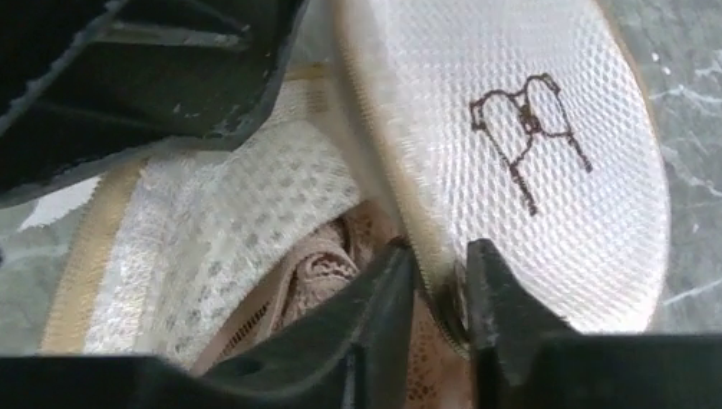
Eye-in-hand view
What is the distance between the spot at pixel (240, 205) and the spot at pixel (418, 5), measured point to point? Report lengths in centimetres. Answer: Somewhere around 7.9 centimeters.
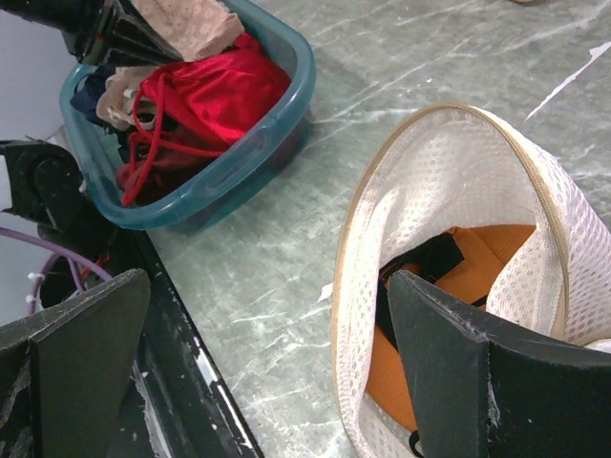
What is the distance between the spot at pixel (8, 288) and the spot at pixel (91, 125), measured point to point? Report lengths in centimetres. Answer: Somewhere around 23.5 centimeters.
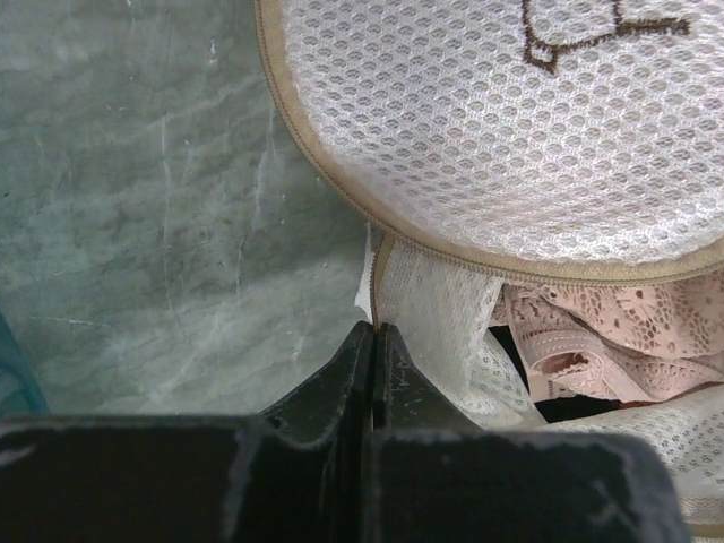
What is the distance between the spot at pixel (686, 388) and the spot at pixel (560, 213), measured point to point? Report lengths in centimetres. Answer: Somewhere around 9.2 centimeters.
